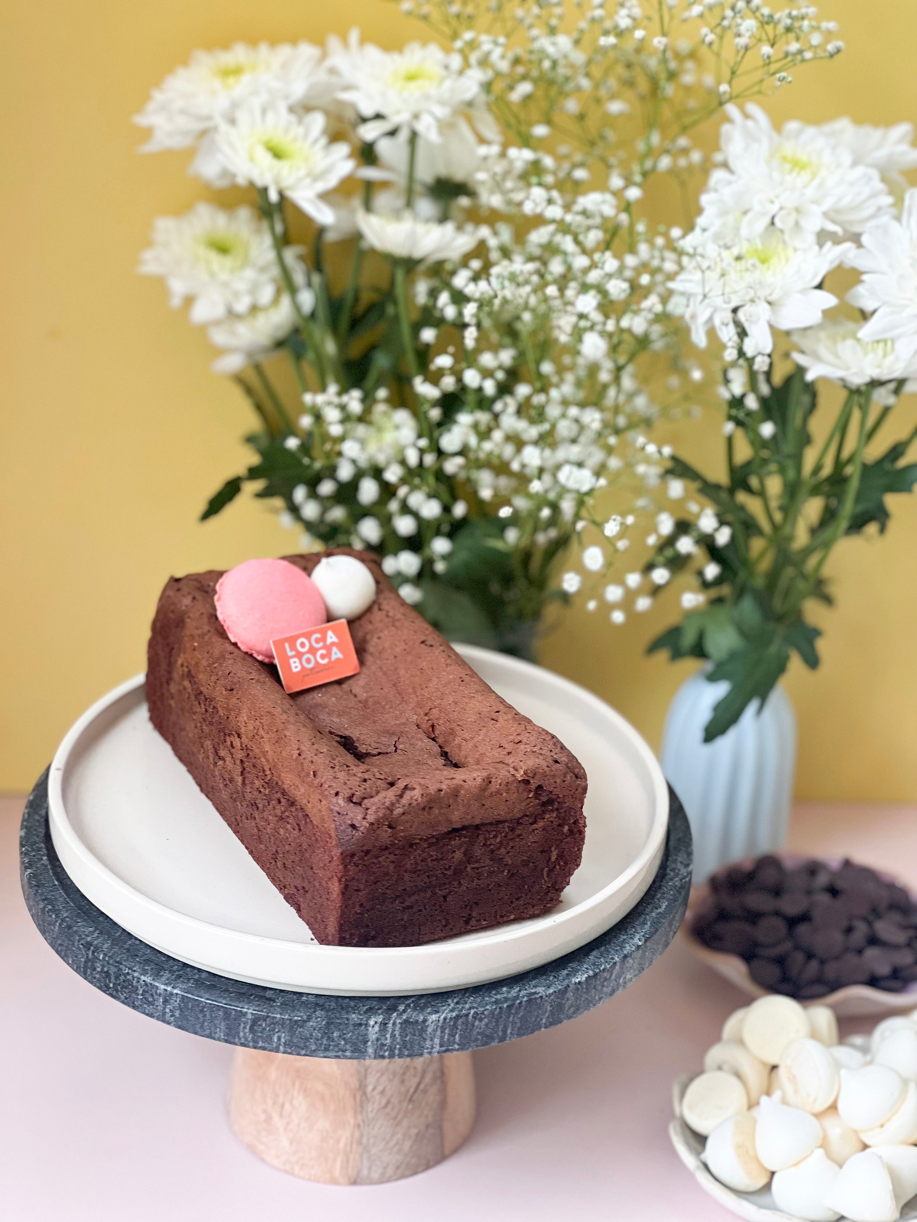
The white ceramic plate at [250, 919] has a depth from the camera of 782 mm.
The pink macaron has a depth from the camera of 848 mm.
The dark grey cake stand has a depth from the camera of 725 mm.
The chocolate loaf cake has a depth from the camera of 755 mm.
